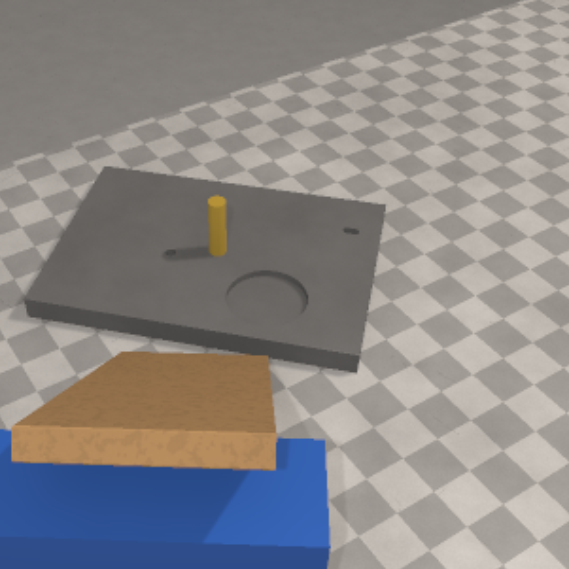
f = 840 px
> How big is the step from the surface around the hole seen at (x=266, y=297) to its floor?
5 millimetres
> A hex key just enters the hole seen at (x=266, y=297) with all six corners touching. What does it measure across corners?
49 millimetres
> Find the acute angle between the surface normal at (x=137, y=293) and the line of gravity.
0°
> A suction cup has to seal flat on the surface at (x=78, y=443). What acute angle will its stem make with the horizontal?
40°
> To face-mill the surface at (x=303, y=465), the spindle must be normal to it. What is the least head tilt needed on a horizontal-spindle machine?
90°
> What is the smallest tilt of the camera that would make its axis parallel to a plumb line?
48°
